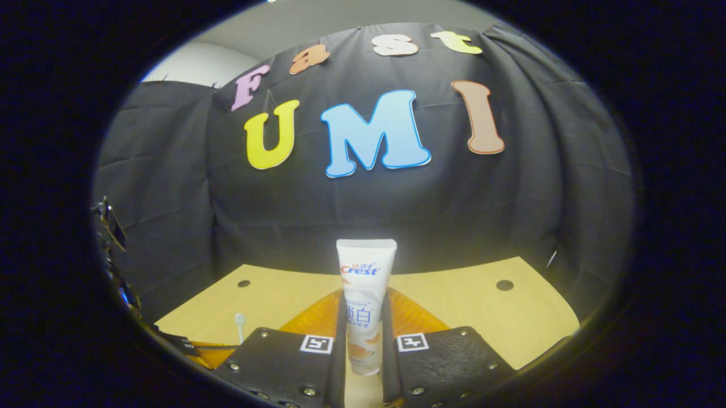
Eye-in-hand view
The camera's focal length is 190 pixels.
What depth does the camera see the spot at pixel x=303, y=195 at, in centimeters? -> Maybe 63.2 centimeters.
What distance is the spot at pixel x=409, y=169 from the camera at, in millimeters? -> I'd estimate 535 millimeters.
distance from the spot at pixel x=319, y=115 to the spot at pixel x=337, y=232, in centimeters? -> ~49.0 centimeters
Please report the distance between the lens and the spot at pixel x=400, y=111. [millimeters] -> Roughly 510 millimeters.
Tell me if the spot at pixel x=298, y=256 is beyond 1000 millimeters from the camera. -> No
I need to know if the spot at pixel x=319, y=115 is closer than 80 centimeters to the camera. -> Yes
